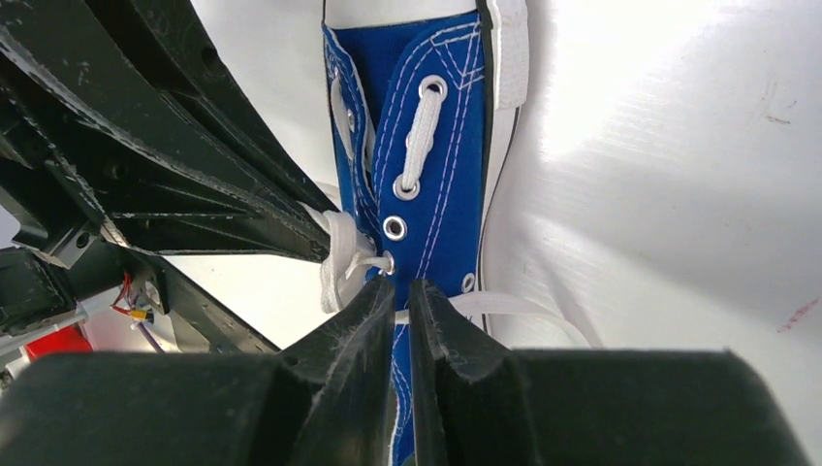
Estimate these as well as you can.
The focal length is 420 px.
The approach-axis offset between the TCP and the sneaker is 0.051 meters.
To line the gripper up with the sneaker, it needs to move 0.009 meters to the right.
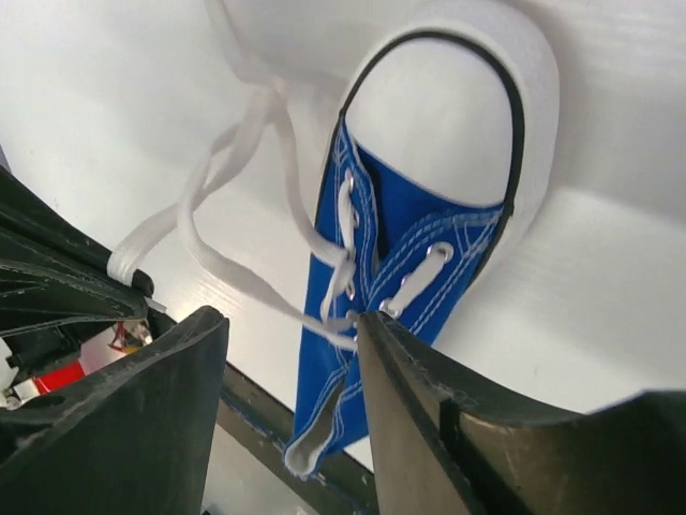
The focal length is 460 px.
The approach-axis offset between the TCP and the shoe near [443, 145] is 0.043 meters.
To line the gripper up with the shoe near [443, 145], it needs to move 0.050 meters to the right.
